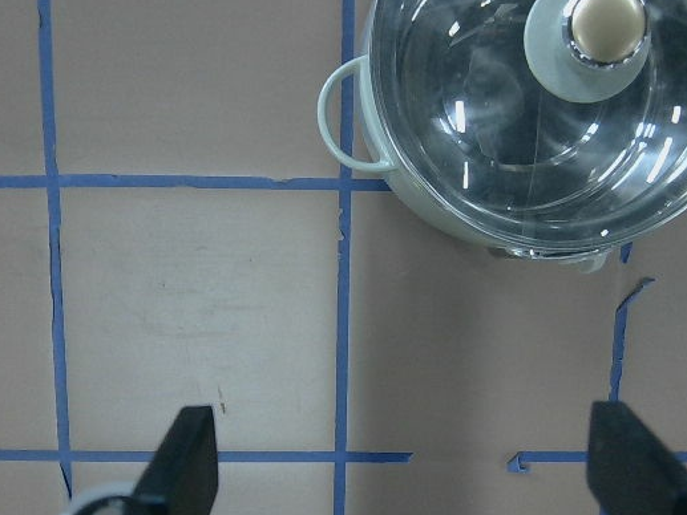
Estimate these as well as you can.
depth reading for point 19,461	537 mm
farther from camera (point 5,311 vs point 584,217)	Point 5,311
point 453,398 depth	532 mm
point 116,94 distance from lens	502 mm
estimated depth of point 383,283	521 mm
